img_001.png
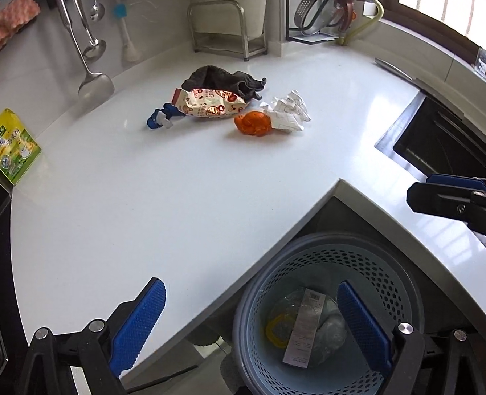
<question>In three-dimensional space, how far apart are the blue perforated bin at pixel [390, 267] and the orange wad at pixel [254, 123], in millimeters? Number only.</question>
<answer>280</answer>
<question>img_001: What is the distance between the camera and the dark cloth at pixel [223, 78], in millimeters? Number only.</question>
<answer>327</answer>
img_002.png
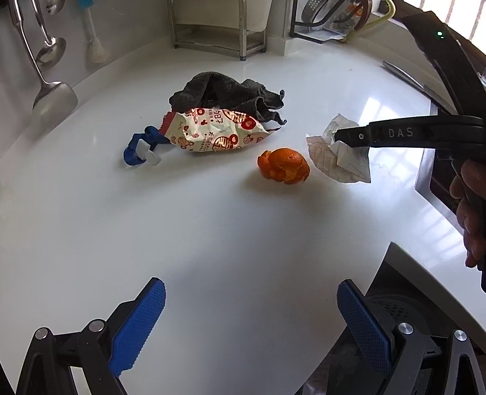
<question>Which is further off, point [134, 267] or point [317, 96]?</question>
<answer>point [317, 96]</answer>
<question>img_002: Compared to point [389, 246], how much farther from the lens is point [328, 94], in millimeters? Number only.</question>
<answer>131</answer>
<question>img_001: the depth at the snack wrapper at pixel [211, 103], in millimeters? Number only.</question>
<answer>307</answer>
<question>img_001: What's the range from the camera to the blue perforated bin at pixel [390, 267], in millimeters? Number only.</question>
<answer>259</answer>
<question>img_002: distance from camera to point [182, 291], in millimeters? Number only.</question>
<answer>168</answer>
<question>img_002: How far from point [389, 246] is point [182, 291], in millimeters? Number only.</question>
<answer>205</answer>
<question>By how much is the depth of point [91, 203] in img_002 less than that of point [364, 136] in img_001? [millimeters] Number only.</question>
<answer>78</answer>
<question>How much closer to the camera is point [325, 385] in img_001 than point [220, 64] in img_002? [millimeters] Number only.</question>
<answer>127</answer>
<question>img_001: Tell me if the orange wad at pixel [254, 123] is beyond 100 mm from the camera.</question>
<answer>yep</answer>
